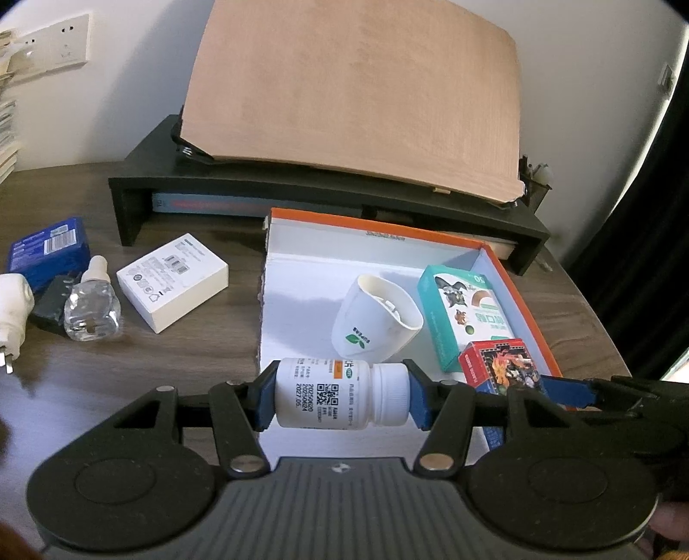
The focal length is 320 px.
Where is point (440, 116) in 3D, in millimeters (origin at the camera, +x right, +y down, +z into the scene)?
(107, -196, 303)

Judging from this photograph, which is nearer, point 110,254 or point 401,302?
point 401,302

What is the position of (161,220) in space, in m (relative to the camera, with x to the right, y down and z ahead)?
(-0.196, -0.079, 0.301)

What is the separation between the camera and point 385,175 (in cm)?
29.2

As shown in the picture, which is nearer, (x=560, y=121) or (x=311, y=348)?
(x=311, y=348)

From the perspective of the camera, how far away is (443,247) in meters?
0.321

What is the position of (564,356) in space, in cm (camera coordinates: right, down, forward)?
(25.9, 7.4, 30.6)

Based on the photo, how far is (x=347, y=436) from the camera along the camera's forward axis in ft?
0.641

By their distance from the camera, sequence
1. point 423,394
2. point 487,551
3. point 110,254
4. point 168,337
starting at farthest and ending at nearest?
1. point 110,254
2. point 168,337
3. point 423,394
4. point 487,551

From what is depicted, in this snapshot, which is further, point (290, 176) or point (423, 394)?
point (290, 176)

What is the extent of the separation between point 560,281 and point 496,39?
37.9cm

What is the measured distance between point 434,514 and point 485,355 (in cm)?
17.4

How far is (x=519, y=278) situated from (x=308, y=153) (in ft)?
1.048

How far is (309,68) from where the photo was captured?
0.842ft

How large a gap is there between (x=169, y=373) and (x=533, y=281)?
17.62 inches

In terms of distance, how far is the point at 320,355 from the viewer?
23.5 centimetres

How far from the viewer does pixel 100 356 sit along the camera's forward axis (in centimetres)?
18.4

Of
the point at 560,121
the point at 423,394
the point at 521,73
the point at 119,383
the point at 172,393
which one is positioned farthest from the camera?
the point at 560,121

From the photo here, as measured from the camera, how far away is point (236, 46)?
0.762ft

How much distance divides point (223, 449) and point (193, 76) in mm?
316

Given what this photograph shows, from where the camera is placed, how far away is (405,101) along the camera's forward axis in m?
0.289

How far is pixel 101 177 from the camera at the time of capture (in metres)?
0.337

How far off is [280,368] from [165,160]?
0.235m
